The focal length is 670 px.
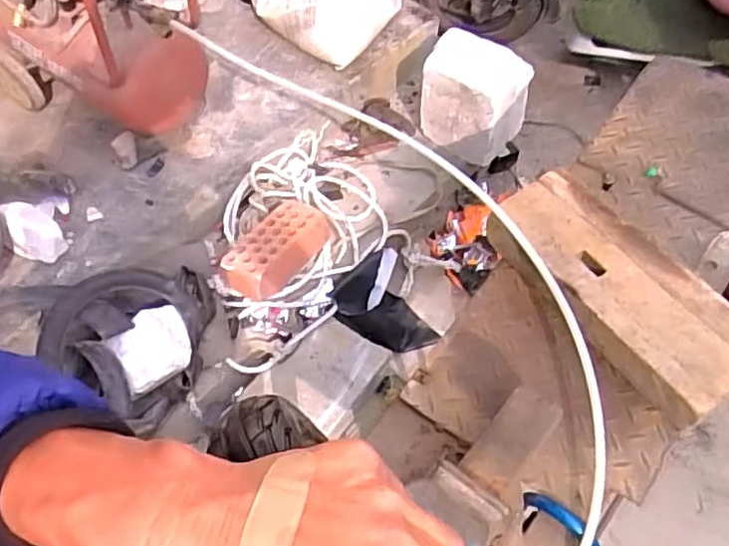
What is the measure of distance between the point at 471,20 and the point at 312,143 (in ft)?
2.694

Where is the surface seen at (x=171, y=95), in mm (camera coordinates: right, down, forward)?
(-393, -362, 1373)

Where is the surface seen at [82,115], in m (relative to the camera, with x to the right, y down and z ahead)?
(-0.622, -0.348, 1.484)

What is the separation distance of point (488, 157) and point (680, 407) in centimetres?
90.6

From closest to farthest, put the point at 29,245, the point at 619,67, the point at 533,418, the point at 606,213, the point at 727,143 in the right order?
the point at 533,418 < the point at 606,213 < the point at 727,143 < the point at 29,245 < the point at 619,67

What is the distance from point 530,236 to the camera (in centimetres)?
91.8

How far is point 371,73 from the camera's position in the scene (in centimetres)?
162.8

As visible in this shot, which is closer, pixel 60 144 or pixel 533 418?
pixel 533 418

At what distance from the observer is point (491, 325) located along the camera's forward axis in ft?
3.039

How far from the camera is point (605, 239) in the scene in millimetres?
906

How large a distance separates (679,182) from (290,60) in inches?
38.14

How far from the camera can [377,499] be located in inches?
10.80

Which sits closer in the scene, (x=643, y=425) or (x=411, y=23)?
(x=643, y=425)

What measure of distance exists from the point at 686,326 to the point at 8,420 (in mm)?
766

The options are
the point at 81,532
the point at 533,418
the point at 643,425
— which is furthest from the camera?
the point at 643,425

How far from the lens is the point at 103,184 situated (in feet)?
4.728

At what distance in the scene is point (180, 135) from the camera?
1.483 metres

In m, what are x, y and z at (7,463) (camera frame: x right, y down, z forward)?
(-0.149, 0.079, 0.281)

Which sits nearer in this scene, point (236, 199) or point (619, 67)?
point (236, 199)

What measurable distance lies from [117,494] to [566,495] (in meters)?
0.671

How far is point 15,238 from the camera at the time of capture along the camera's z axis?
1279 mm

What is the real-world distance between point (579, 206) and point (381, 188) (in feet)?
2.253

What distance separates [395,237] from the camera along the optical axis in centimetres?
151.7
